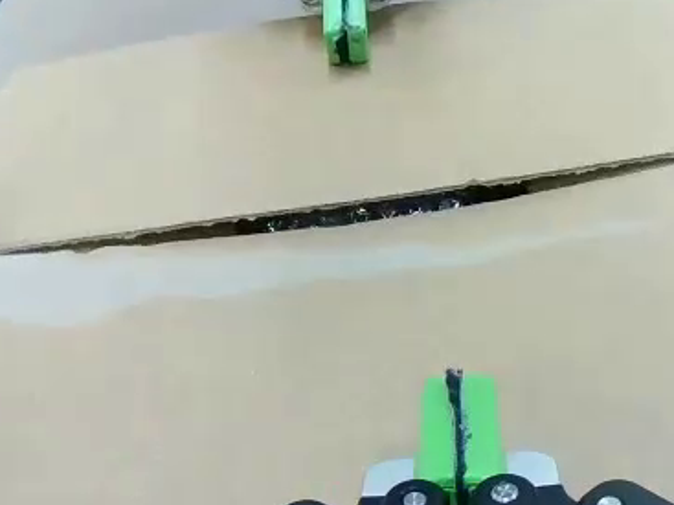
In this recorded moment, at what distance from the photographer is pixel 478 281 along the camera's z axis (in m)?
0.186

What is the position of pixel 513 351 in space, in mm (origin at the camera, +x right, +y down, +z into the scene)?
(46, 27, 170)

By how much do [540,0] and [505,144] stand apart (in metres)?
0.106

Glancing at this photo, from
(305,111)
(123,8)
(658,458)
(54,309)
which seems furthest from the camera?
(123,8)

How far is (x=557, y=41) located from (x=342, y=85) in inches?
3.68

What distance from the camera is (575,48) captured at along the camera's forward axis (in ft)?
0.837

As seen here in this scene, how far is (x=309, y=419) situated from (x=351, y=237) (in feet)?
0.202

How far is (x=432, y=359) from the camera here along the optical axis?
172 millimetres

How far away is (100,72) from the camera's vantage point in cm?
28.3

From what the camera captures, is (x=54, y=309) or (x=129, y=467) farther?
(x=54, y=309)

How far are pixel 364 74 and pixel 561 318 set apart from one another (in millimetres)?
131

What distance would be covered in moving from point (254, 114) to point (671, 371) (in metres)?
0.171

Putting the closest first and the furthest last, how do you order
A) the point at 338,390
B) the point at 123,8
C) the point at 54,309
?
the point at 338,390
the point at 54,309
the point at 123,8

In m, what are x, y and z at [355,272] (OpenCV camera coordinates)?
(0.005, 0.006, 0.194)

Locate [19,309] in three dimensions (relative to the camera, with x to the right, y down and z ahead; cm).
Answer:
(-10.3, 1.9, 19.8)

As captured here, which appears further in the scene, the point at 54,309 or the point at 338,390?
the point at 54,309

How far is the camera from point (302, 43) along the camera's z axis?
0.277 meters

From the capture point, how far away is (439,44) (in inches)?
10.44

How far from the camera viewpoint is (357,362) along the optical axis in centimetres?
17.4

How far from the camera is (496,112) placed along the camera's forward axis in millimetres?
233

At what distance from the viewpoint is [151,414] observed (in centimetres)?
17.1

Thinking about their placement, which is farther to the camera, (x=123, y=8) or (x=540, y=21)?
(x=123, y=8)

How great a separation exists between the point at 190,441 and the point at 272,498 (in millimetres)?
27
